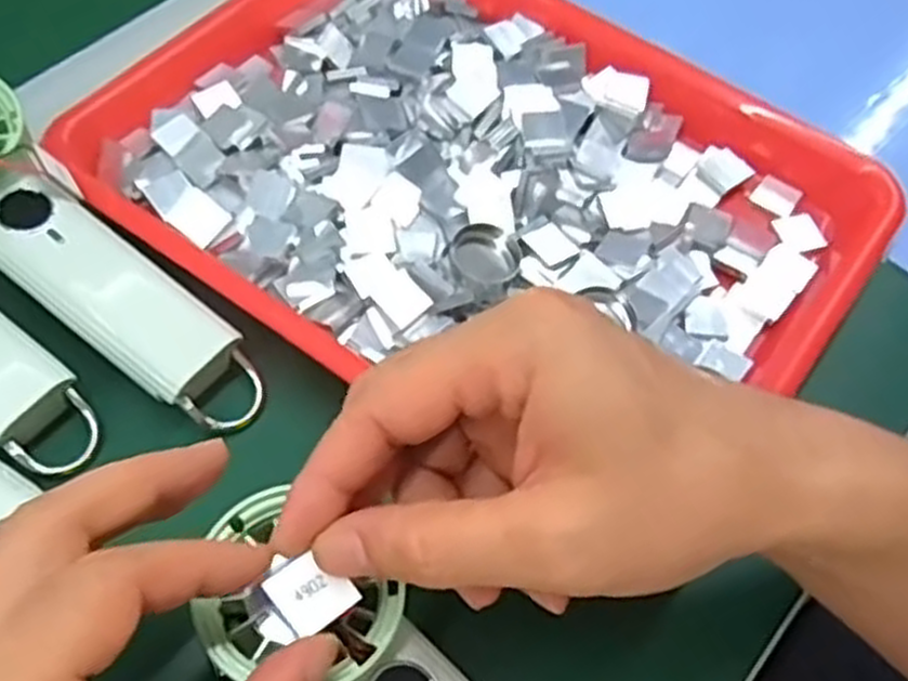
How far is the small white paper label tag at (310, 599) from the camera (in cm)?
23.6
